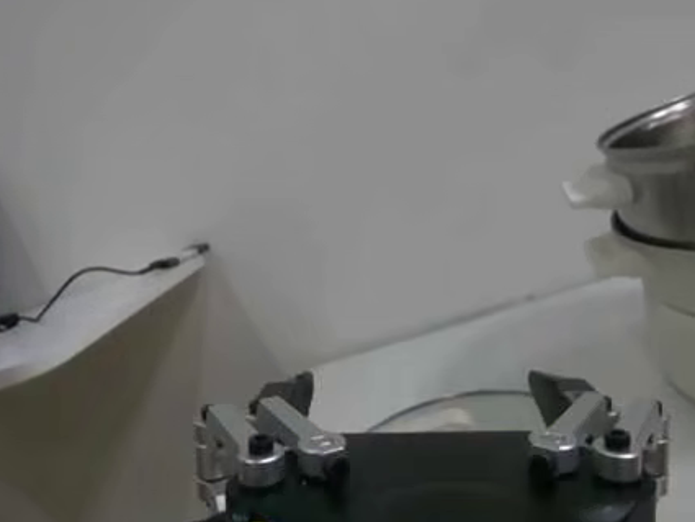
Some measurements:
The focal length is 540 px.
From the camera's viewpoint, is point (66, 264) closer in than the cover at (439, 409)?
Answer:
no
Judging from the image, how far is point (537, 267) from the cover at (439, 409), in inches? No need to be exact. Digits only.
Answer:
11
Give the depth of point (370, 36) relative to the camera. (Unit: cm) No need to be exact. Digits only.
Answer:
67
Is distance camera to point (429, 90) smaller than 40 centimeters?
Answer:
no
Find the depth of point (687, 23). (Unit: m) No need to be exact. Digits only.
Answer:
0.60
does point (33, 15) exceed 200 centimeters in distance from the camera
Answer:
no
